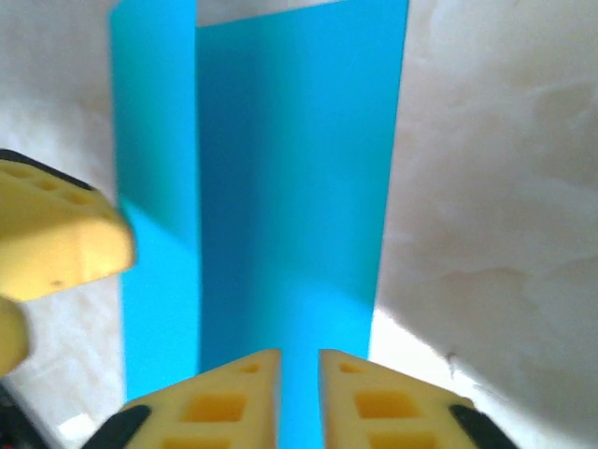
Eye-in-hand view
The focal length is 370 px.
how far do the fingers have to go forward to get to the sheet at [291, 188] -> 0.043 m.
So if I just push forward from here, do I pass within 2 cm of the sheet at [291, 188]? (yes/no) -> No.
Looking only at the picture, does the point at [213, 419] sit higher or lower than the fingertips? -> Lower.
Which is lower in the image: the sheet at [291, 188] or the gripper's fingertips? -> The gripper's fingertips.
